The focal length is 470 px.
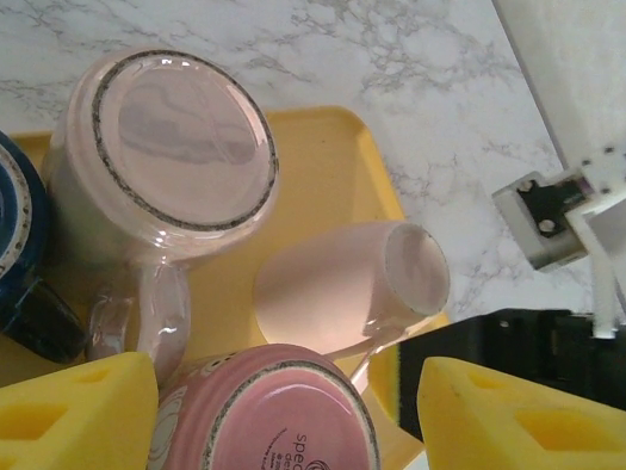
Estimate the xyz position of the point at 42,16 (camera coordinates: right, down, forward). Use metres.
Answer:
(-0.163, -0.132, 0.270)

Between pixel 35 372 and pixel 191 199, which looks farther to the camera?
pixel 35 372

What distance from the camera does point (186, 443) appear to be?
5.50 inches

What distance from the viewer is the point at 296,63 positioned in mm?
399

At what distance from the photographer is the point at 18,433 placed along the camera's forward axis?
0.069 m

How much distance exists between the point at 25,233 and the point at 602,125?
0.787 meters

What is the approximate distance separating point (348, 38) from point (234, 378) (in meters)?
0.392

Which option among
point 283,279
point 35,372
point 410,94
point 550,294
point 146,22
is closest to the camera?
point 35,372

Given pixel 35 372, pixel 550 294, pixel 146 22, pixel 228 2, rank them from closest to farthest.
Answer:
1. pixel 35 372
2. pixel 146 22
3. pixel 228 2
4. pixel 550 294

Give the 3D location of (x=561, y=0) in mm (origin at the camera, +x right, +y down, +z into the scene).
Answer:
(374, -354, 722)

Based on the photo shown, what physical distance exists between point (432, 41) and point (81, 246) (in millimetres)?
511

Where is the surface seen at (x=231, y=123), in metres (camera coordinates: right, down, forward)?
(-0.032, -0.044, 0.183)

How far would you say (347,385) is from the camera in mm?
178

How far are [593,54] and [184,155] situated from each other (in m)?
0.747

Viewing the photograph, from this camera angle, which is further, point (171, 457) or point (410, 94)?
point (410, 94)

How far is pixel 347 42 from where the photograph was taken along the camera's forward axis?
0.455 m

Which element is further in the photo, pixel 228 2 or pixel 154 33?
pixel 228 2

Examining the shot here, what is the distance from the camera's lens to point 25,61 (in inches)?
10.07

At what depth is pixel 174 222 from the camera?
0.155m

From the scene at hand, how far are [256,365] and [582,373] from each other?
0.122 metres

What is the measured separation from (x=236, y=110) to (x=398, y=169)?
0.280 metres

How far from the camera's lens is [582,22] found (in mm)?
708

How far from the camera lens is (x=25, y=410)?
6.8 centimetres
